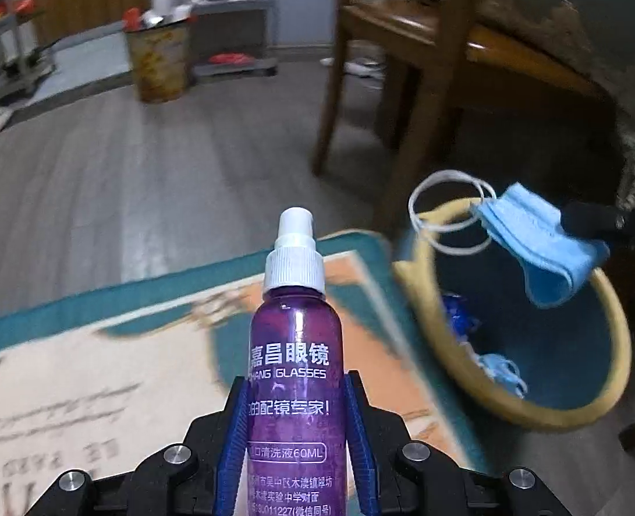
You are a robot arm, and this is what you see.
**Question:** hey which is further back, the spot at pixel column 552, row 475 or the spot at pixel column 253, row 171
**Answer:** The spot at pixel column 253, row 171.

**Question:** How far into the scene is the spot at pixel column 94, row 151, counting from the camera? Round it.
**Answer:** Approx. 88 centimeters.

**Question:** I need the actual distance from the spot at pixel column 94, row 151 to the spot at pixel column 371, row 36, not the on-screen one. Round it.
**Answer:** Approx. 84 centimeters.

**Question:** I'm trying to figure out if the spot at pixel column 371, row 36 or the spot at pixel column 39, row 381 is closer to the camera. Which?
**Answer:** The spot at pixel column 39, row 381.

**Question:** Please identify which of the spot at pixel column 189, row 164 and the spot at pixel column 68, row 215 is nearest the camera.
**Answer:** The spot at pixel column 68, row 215.

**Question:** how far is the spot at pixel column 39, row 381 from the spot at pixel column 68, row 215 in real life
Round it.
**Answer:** Approx. 62 centimeters.

